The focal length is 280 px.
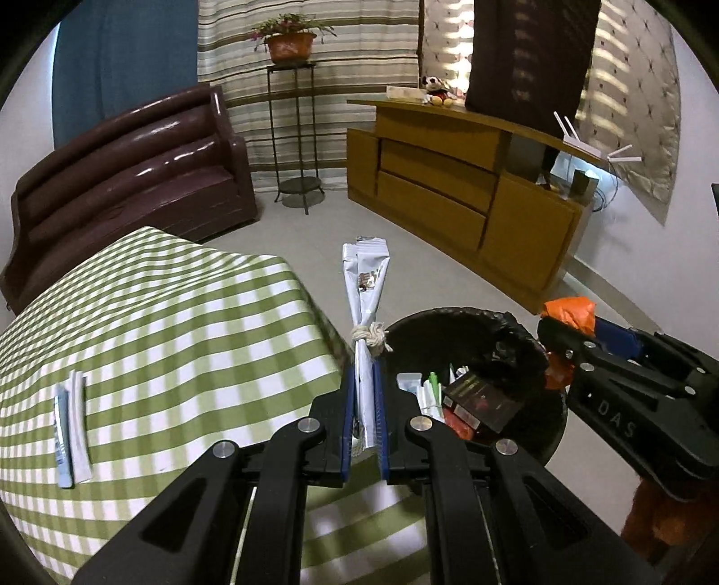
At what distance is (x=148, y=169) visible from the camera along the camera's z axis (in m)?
1.186

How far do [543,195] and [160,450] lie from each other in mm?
1036

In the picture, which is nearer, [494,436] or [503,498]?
[503,498]

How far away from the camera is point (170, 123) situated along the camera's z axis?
1197mm

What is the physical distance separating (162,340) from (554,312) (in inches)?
10.69

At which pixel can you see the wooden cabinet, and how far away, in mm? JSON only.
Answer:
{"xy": [449, 189], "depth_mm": 1051}

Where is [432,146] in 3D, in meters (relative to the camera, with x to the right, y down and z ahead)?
(0.284, -0.643, 0.976)

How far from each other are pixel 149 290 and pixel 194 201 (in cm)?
127.8

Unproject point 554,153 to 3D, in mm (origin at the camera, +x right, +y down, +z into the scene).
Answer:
(933, -728, 953)

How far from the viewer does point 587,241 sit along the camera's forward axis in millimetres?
1043

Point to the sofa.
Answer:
[134, 157]

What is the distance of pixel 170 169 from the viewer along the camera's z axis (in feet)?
4.166

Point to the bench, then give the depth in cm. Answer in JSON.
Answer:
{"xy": [179, 315], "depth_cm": 18.9}

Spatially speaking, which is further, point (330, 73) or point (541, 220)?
point (330, 73)

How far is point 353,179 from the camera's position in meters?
1.567

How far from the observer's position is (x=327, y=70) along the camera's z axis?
1.308 meters

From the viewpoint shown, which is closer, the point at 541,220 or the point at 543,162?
the point at 541,220

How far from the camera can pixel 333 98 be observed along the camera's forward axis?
4.562ft

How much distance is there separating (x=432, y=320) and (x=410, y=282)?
0.823m

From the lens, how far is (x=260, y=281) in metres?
0.223
